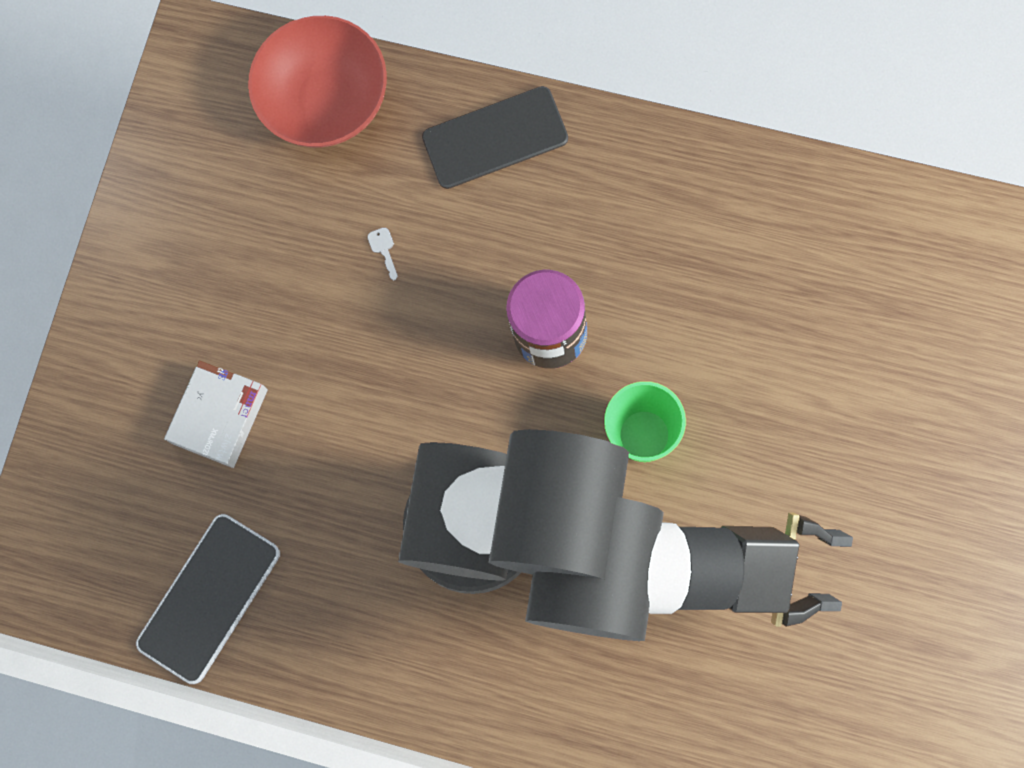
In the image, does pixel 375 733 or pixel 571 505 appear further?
pixel 375 733

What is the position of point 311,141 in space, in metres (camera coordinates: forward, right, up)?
(1.670, -0.208, 0.251)

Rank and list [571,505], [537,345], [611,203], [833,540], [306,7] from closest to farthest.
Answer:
[571,505] < [833,540] < [537,345] < [611,203] < [306,7]

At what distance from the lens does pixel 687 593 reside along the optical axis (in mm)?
1354

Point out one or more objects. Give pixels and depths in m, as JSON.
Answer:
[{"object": "can", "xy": [547, 318], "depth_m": 1.521}, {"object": "box", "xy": [216, 414], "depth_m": 1.609}]

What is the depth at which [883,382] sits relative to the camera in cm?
159.7

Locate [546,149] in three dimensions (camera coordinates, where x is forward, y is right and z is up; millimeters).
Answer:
(1665, 36, 242)

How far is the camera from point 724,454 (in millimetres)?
1593

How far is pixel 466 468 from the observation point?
1444 mm

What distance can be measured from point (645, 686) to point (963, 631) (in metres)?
0.308

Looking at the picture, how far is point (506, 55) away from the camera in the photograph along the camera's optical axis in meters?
2.455

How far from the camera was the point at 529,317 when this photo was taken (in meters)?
1.522

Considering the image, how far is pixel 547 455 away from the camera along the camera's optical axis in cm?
129.8

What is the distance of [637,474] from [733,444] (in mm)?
99

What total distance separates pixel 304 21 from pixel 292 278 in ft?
0.880

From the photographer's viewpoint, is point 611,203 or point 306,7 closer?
point 611,203

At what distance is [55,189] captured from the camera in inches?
96.87

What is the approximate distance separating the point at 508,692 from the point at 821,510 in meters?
0.352
